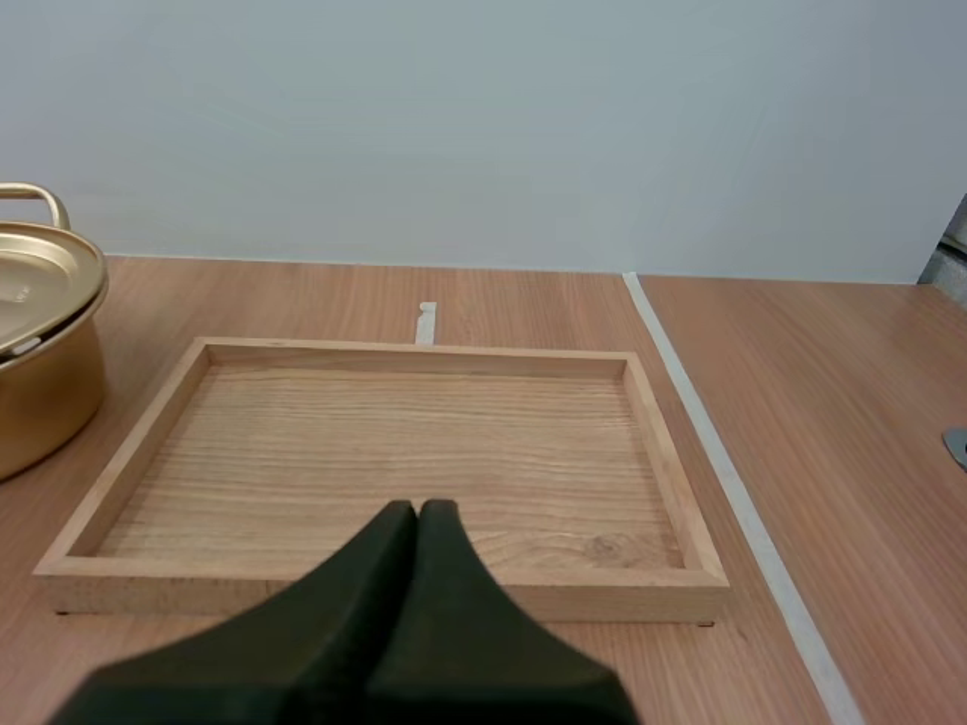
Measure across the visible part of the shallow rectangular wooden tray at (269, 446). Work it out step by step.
True size: about 26.0 cm
Edge pixels: (103, 474), (688, 485)
Size in the image = sqrt((688 - 103)^2 + (485 - 474)^2) = 585 px
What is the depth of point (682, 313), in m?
0.443
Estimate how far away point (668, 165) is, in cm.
43.7
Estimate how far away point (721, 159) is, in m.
0.435
